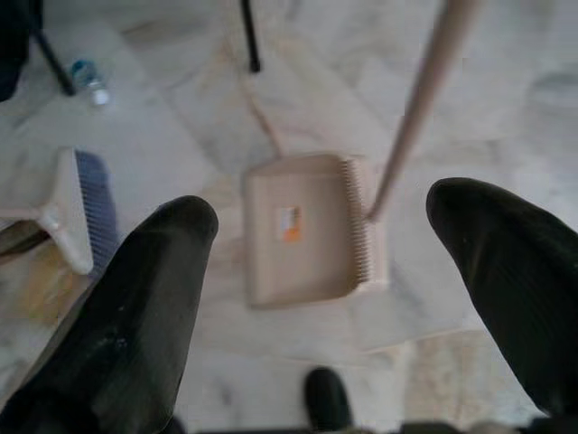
| 3D distance between point (484, 359) and the dustpan at (308, 225) | 0.37 m |
| the dustpan at (308, 225) depth (from camera) | 0.68 m |
| point (209, 156) observed depth | 0.76 m |
| camera-to-point (42, 218) distance | 0.56 m |
| depth margin point (25, 62) over point (484, 359) | 0.26 m |
| farther from viewpoint point (280, 48) vs point (499, 259) | point (280, 48) |
| camera range to point (26, 58) | 0.86 m |
| direct distance point (25, 62)–point (280, 48) | 0.60 m |
